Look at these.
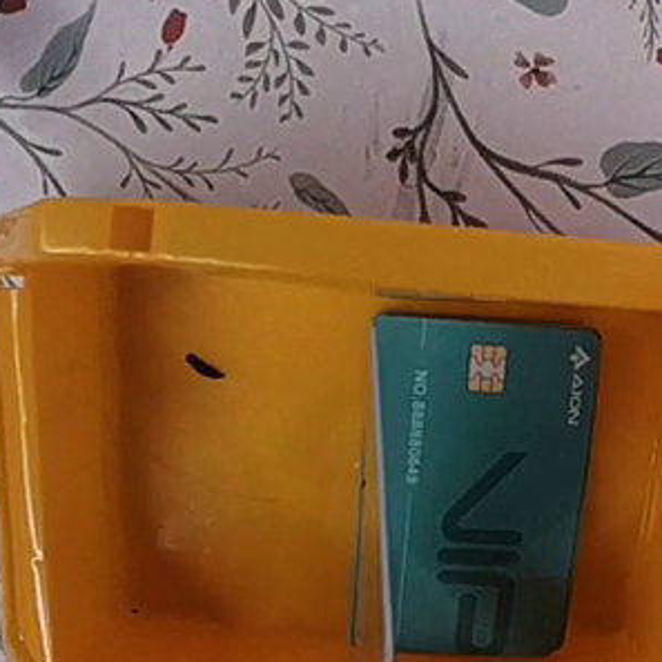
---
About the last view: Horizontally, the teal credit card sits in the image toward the right.
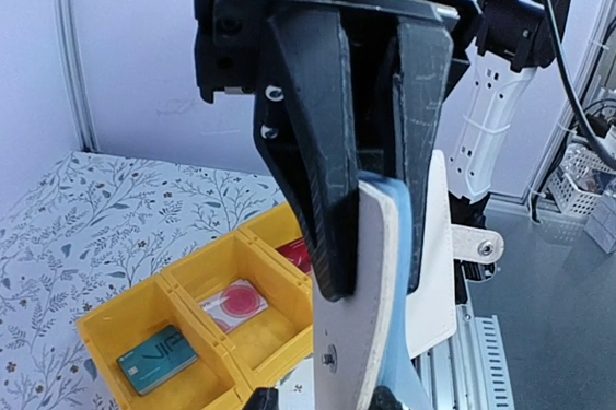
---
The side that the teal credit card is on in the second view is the left.
